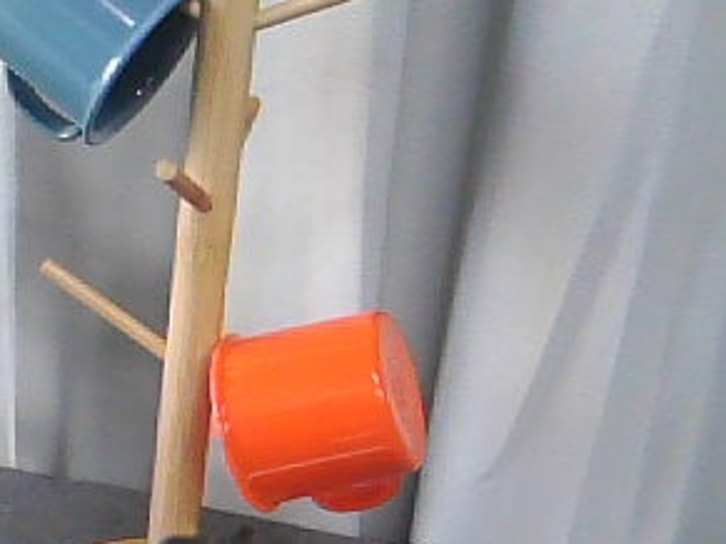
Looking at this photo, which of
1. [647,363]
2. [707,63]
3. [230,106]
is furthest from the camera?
[647,363]

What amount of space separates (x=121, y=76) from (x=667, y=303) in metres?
0.285

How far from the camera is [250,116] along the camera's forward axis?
0.516 m

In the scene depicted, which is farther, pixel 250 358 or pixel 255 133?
pixel 255 133

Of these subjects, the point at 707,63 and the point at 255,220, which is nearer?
the point at 707,63

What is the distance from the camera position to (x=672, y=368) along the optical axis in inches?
23.85

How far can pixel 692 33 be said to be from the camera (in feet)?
1.785

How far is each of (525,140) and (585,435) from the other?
5.80 inches

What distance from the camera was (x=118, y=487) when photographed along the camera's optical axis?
66.2 centimetres

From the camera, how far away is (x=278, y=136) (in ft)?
1.915

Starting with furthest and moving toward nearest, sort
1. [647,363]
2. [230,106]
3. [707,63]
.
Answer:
[647,363] → [707,63] → [230,106]

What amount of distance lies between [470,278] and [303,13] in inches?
7.86

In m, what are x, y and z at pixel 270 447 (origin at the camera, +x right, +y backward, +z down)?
(-0.036, -0.478, 0.069)

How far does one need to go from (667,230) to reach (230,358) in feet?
0.702

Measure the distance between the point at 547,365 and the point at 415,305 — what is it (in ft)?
0.243

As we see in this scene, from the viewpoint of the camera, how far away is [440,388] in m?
0.635

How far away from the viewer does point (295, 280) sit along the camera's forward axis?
2.012 feet

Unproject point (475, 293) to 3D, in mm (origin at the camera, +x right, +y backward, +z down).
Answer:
(54, -612, 11)

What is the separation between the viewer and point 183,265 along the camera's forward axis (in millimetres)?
484

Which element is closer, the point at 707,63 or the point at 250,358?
the point at 250,358

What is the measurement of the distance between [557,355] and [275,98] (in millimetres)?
181

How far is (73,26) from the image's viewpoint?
44.1 cm

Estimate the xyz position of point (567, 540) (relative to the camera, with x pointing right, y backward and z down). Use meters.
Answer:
(0.103, -0.636, 0.137)
